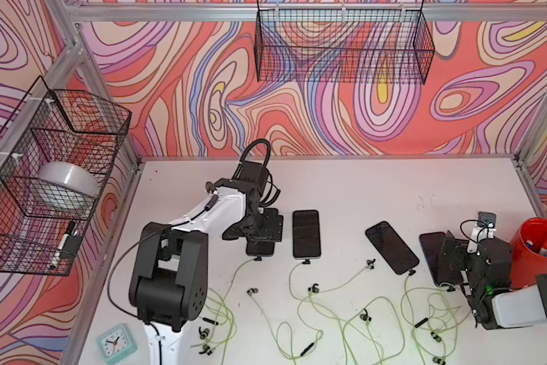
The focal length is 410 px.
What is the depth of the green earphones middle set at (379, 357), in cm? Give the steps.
Edges: (352, 364), (406, 350)
Real size ≈ 12.1 cm
Size in pixels = √((406 − 352)² + (364 − 350)²) = 56 px
Distance = focal length × real size ÷ size in pixels = 410 × 12.1 ÷ 56 = 88.6 cm
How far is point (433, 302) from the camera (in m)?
0.94
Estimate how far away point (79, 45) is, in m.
0.94
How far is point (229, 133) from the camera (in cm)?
120.3
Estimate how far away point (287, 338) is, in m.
0.88
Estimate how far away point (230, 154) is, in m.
1.25
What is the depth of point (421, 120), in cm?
116.8
